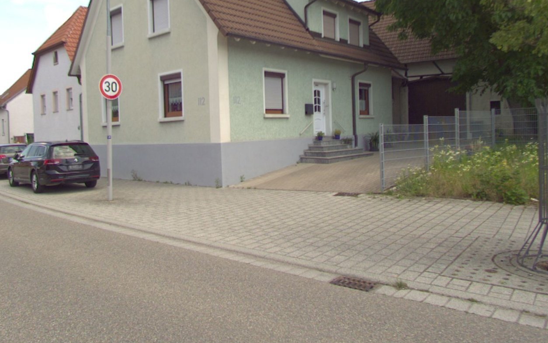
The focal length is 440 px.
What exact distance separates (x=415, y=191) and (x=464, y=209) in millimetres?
1676

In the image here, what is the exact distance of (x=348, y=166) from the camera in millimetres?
13852

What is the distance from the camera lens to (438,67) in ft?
94.0

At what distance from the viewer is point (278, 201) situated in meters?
9.58

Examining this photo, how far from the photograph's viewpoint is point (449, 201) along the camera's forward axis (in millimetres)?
8902

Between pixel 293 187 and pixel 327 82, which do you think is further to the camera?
pixel 327 82

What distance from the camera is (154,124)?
14206mm

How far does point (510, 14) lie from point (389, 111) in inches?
625

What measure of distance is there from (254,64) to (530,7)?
923 centimetres

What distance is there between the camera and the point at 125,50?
14908mm

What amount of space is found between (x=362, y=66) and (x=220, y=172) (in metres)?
9.22

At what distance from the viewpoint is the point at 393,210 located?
827 cm

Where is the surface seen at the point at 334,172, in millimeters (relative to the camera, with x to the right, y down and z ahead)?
(1743, -1, 13108)

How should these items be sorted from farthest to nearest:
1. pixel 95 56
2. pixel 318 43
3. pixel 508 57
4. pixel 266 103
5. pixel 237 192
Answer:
pixel 508 57 → pixel 95 56 → pixel 318 43 → pixel 266 103 → pixel 237 192

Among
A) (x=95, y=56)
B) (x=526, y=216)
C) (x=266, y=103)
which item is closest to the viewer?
(x=526, y=216)

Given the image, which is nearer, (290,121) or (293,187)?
(293,187)

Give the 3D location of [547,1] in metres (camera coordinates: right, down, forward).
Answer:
(2.50, -1.53, 4.18)

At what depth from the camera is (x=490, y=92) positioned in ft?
89.7

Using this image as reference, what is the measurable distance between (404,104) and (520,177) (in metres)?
21.7

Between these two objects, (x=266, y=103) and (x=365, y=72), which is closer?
(x=266, y=103)

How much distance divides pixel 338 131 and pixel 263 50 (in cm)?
469

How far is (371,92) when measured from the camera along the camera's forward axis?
63.6ft

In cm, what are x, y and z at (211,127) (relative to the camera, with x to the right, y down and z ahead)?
(-181, -124, 1246)
